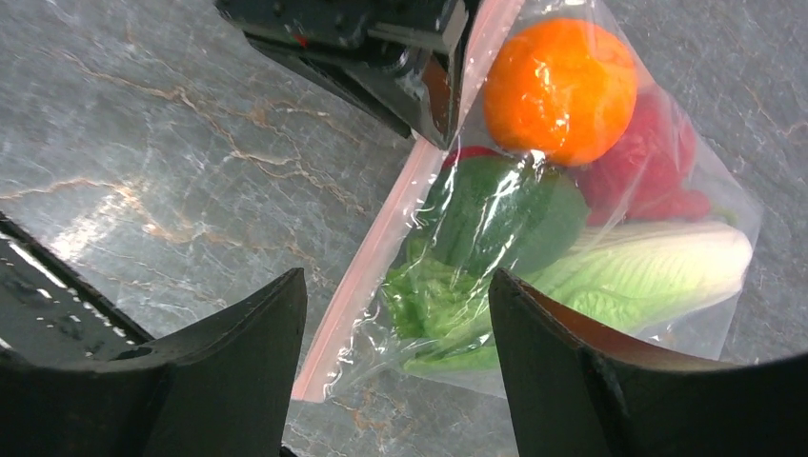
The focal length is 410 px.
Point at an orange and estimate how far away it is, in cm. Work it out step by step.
Pixel: (559, 90)
Opposite edges: (491, 68), (631, 110)
Apparent span = √((631 - 491)² + (110 - 68)²) = 146 px
Actual span ≈ 7.1 cm
Distance = focal length · actual span / apparent span = 410 · 7.1 / 146 = 19.9 cm
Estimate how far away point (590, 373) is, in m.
0.07
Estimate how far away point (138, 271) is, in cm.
23.5
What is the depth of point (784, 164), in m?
0.43
